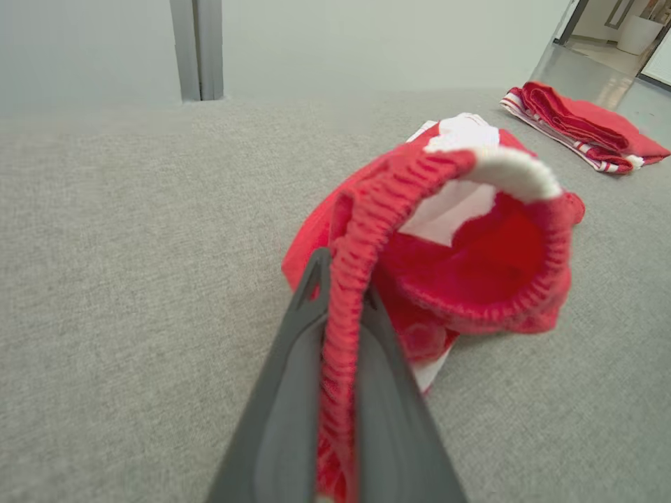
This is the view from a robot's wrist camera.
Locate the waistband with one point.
<368, 230>
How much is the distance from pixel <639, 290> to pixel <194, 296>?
11.8 inches
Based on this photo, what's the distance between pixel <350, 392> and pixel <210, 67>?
26.0 inches
